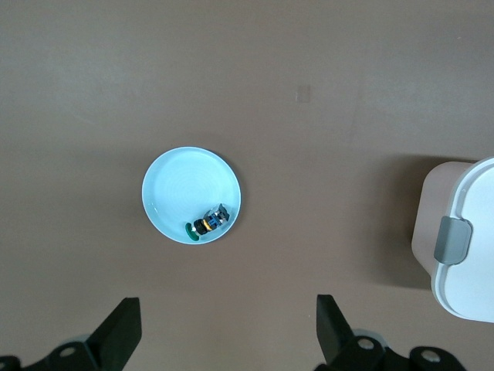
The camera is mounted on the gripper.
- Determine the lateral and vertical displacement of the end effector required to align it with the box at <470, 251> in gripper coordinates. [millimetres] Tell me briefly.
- Shift 305 mm right and 42 mm down.
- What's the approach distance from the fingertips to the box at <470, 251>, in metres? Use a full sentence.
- The gripper's remaining advance to be level with the box at <470, 251> is 0.229 m.
